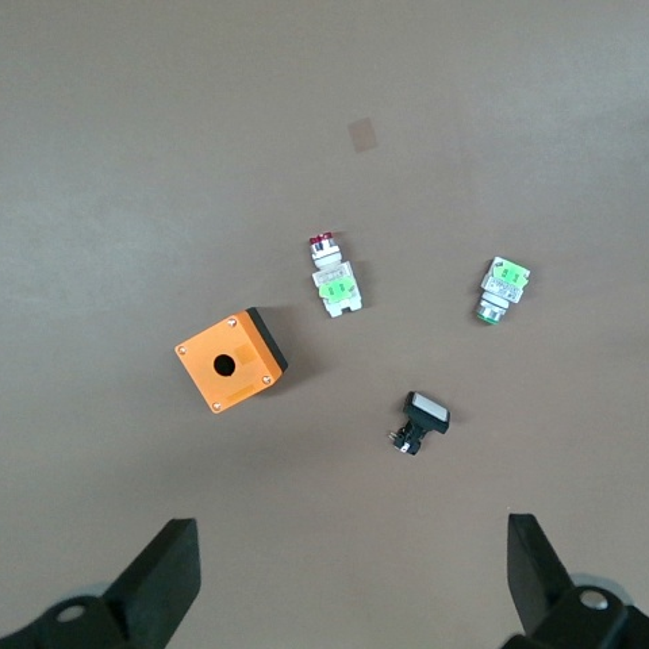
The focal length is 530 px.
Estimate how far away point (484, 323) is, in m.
0.552
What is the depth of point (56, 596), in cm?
63.0
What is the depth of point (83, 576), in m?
0.623
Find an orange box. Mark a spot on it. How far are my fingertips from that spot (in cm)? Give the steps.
Where the fingertips would meet: pixel (356, 528), depth ≈ 16.4 cm
Orange box: pixel (233, 361), depth ≈ 51.0 cm
Forward = object depth - fingertip depth = 51.0 - 16.4 = 34.6 cm
Right of the fingertips ≈ -14.2 cm
Down from the fingertips ≈ -3.2 cm
Total distance = sqrt(forward^2 + right^2 + down^2) = sqrt(34.6^2 + (-14.2)^2 + (-3.2)^2) = 37.5 cm
